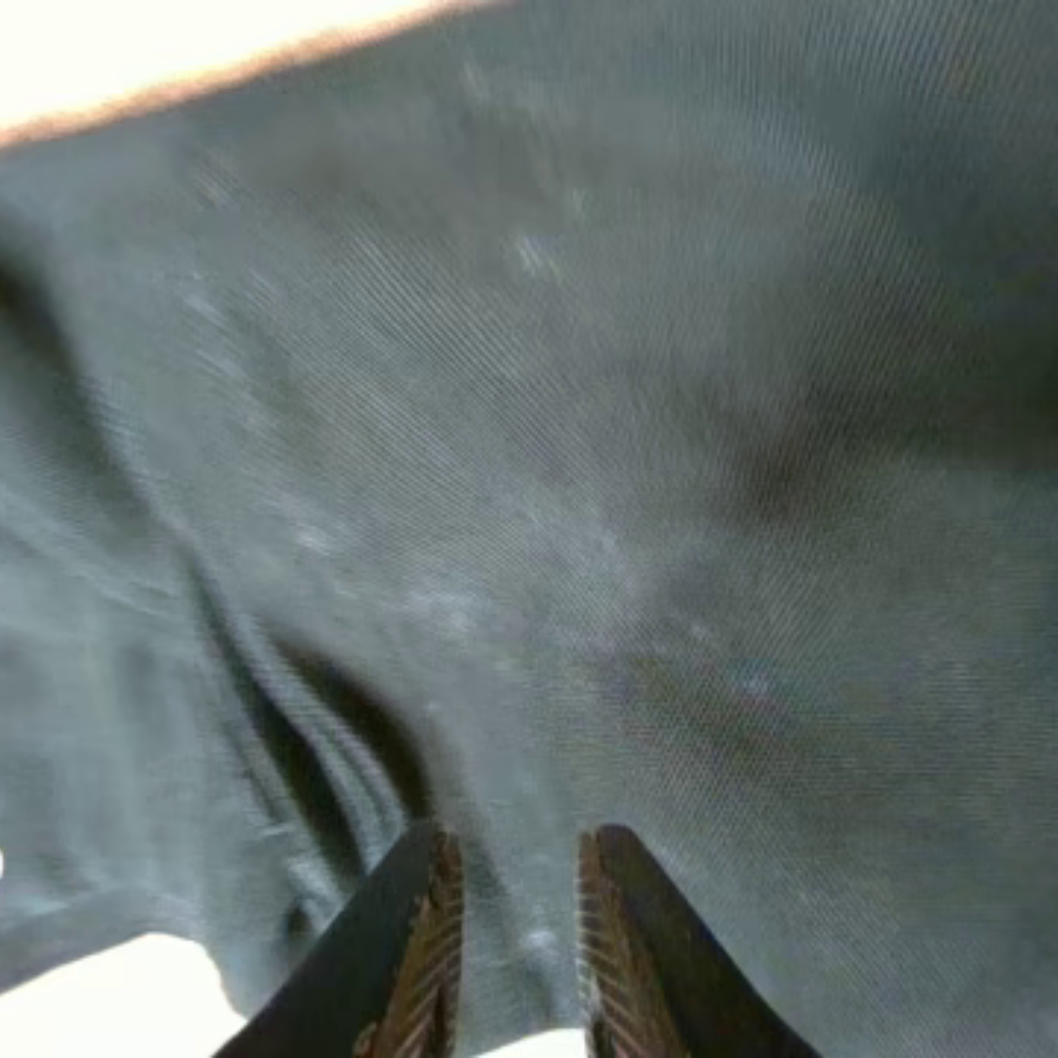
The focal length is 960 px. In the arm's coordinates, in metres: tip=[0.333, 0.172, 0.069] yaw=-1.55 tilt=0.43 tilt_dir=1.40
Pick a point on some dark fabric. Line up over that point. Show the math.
Dark fabric: pixel (709, 421)
Going straight down, the gripper lands at: (698, 599)
Gap right in the picture ≈ 0.000 m
Gap up in the picture ≈ 0.029 m
Picture right, in the arm's axes = (cos(yaw), sin(yaw)) = (cos(-1.55), sin(-1.55)) = (0.021, -1.000)
Picture up, in the arm's axes = (-sin(yaw), cos(yaw)) = (1.000, 0.021)
Move = gap right × picture right + gap up × picture up = 0.000 × (0.021, -1.000) + 0.029 × (1.000, 0.021) = (0.029, 0.001) m
Target = tip + move = (0.333, 0.172) + (0.029, 0.001) = (0.362, 0.173) m
Length of the move = √(0.029² + 0.001²) = 0.029 m
Lined up already (within 0.02 m)? 0.029 ≥ 0.02, so no
